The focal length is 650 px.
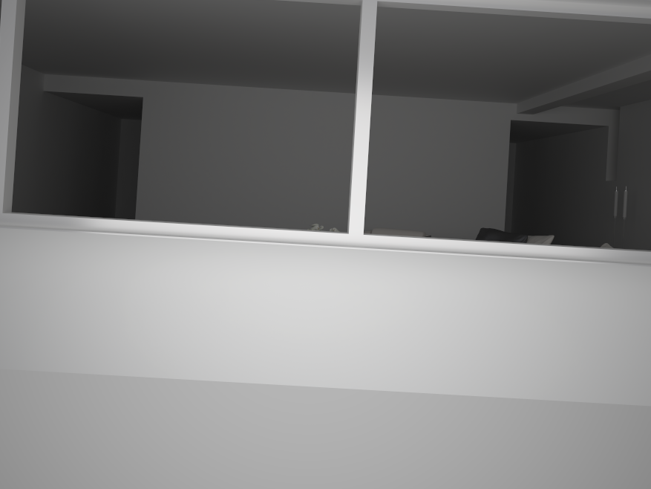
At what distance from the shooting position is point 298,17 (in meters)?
5.03

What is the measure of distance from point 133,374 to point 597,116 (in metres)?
7.76

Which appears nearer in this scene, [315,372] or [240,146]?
[315,372]

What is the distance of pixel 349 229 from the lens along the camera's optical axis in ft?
11.7

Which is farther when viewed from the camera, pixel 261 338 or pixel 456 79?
pixel 456 79

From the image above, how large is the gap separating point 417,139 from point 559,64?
3.06 meters

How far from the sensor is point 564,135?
10.8 m

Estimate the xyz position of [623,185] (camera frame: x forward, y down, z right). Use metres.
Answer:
(8.82, -0.79, 4.00)

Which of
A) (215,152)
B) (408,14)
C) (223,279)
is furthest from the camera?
(215,152)

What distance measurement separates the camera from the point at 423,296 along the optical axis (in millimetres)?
3926

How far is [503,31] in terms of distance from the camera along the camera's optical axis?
16.8ft

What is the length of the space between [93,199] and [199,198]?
11.3 ft

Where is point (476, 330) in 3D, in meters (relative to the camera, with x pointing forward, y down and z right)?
(3.96, 0.50, 0.89)

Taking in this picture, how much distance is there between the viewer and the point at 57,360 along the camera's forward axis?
3879mm

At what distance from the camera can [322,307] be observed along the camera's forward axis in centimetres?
391

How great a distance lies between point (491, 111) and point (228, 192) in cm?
390

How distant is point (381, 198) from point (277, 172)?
4.96 feet

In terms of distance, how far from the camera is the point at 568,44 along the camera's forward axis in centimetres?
547

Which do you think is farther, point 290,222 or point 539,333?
point 290,222

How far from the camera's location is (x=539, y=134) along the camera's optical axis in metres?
11.2

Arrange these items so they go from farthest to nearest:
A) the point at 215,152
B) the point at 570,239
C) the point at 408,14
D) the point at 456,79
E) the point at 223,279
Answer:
the point at 570,239
the point at 215,152
the point at 456,79
the point at 408,14
the point at 223,279

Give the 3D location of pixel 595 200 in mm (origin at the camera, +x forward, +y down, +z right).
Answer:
(9647, -650, 3950)

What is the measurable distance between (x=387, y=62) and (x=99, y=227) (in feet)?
13.4
